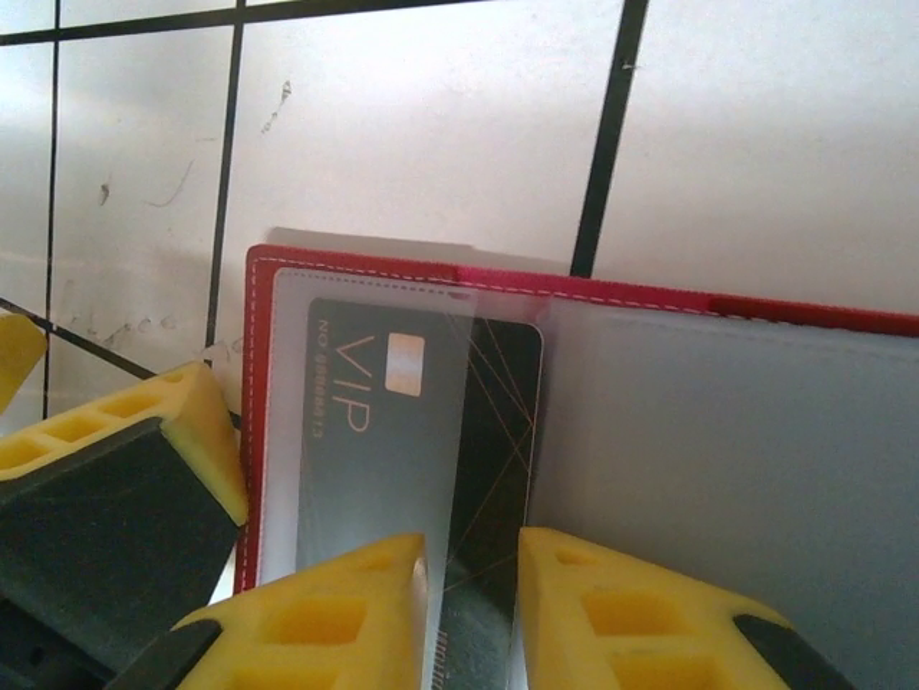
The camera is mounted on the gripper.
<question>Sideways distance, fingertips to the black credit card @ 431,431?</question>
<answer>Left: 0.3 in.</answer>
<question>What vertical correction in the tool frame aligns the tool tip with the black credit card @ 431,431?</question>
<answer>Up: 0.4 in.</answer>
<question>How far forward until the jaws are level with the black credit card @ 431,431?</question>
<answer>0.9 in.</answer>
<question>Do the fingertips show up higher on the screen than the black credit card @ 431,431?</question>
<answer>No.</answer>
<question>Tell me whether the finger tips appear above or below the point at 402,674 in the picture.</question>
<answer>Above.</answer>
